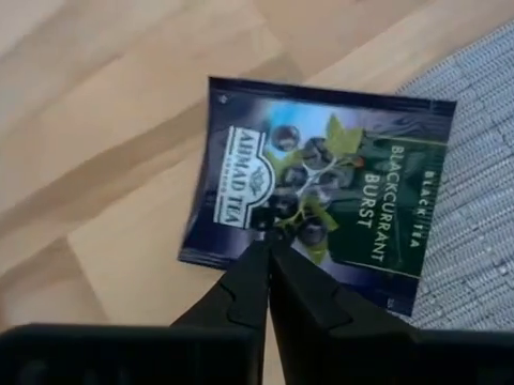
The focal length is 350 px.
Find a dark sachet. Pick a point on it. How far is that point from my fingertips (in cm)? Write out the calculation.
Where the fingertips would meet: at (255, 256), depth ≈ 11.0 cm
Dark sachet: at (323, 158), depth ≈ 11.3 cm
Ahead = object depth - fingertip depth = 11.3 - 11.0 = 0.3 cm
Right of the fingertips ≈ 2.3 cm
Down from the fingertips ≈ -3.1 cm
Total distance = √(ahead² + right² + down²) = √(0.3² + 2.3² + (-3.1)²) = 3.9 cm
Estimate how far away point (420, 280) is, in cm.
11.2
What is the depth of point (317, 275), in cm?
7.9
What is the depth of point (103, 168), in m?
0.132
